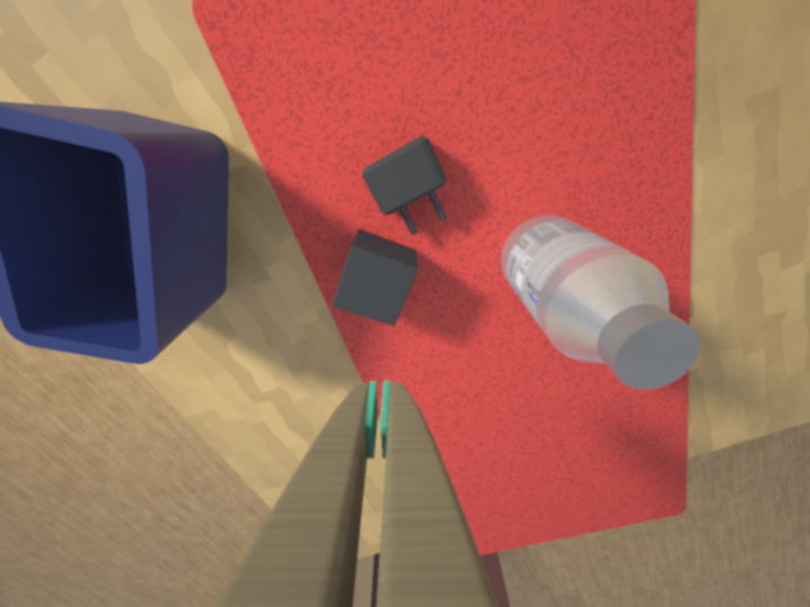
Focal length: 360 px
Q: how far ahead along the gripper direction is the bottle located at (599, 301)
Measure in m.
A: 0.025 meters
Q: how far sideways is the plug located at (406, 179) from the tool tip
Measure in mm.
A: right 10 millimeters
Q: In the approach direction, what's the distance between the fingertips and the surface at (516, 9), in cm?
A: 12.2 centimeters
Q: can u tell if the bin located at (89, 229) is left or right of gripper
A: left
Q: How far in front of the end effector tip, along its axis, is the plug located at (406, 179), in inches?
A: 3.8 inches
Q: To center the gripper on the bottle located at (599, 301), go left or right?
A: right
